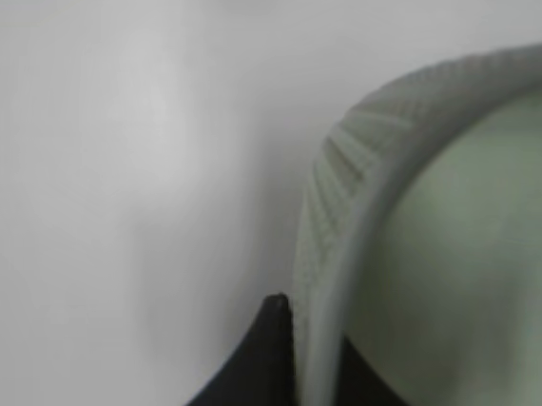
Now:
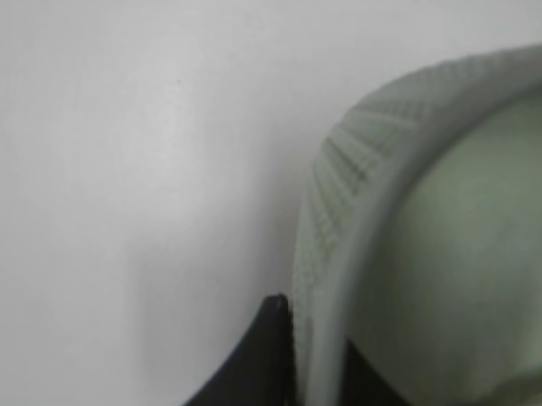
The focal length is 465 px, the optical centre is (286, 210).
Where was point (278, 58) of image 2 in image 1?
[213, 101]
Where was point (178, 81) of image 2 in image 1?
[118, 126]
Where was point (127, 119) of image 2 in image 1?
[71, 164]
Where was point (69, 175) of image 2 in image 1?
[18, 219]
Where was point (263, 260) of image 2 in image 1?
[210, 288]
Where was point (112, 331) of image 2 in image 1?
[70, 361]
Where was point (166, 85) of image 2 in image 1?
[107, 130]
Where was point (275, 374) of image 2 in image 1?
on the gripper
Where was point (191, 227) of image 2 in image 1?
[139, 262]
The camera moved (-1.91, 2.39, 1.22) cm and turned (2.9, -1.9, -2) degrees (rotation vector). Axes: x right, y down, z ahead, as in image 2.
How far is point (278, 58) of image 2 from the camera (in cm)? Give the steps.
Match in image 1: (213, 101)
Lens distortion: small
Corrected for the turn = (213, 101) rotated by (-2.9, 1.9, 2) degrees = (233, 124)
Parallax in y = 124 − 58 = 66 px
Pixels from centre = 124 − 210 = -86 px
Depth = (focal length × move down − pixels from centre × move ahead) ÷ parallax = (465 × 2.39 − (-86) × 1.22) ÷ 66 = (1111.35 − (-104.92)) ÷ 66 = 1216.27 ÷ 66 = 18.4 cm
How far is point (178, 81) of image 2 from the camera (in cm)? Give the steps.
Match in image 1: (118, 126)
Lens distortion: small
Corrected for the turn = (118, 126) rotated by (-2.9, 1.9, 2) degrees = (139, 145)
Parallax in y = 145 − 81 = 64 px
Pixels from centre = 145 − 210 = -65 px
Depth = (focal length × move down − pixels from centre × move ahead) ÷ parallax = (465 × 2.39 − (-65) × 1.22) ÷ 64 = (1111.35 − (-79.3)) ÷ 64 = 1190.65 ÷ 64 = 18.6 cm
